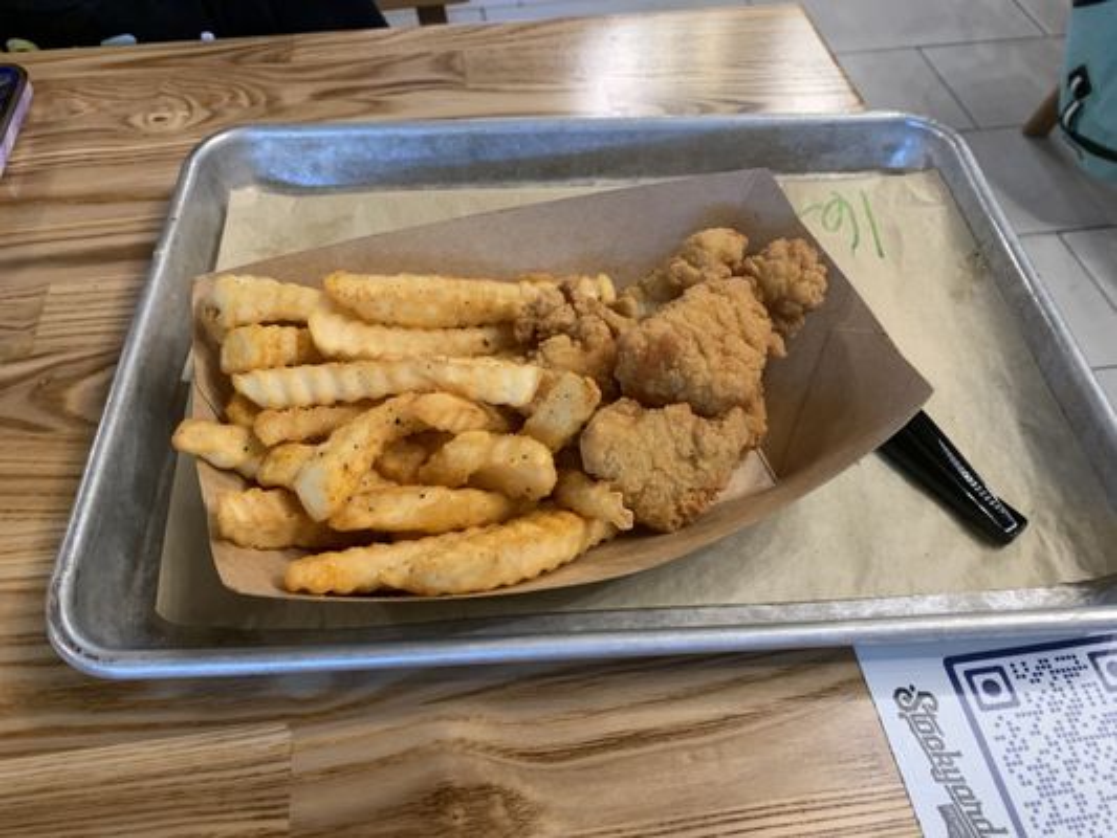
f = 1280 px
**Is the crinkle cut french fry at pixel (455, 560) more than 2.8cm in width?**
no

**Determine whether the breaded chicken piece at pixel (665, 457) is wider than 2.7cm.**
yes

**What distance separates the breaded chicken piece at pixel (665, 457) from the camera?**
37.3cm

**Compute the depth of the paper placemat at pixel (820, 524) in camera coordinates.**
39.3cm

**How far off is the crinkle cut french fry at pixel (455, 560) from the breaded chicken piece at pixel (665, 457)?**
7.3cm

**Bigger object, the paper placemat at pixel (820, 524) or the crinkle cut french fry at pixel (455, 560)? answer pls**
the paper placemat

